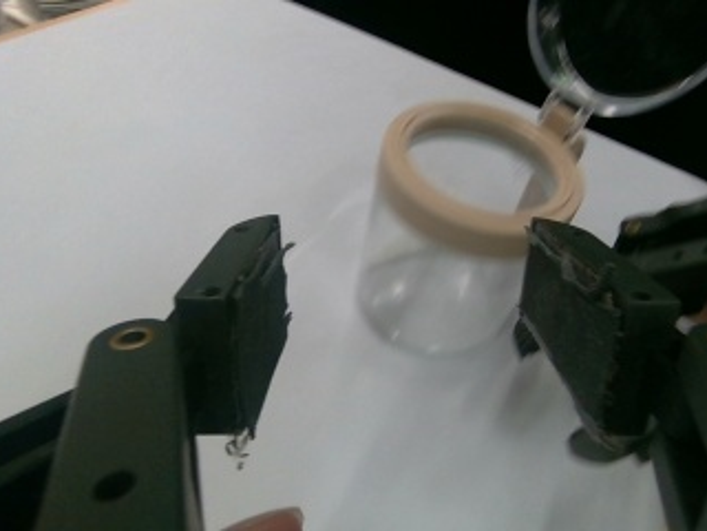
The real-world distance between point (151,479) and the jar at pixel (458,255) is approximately 0.138 m.
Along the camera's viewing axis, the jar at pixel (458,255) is 0.174 m out.
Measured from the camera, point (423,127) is 0.199 m away.
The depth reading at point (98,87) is 0.342 m.
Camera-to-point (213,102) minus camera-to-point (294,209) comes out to 0.059 m.
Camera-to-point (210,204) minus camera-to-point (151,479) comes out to 0.230 m.
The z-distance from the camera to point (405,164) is 0.177 m.
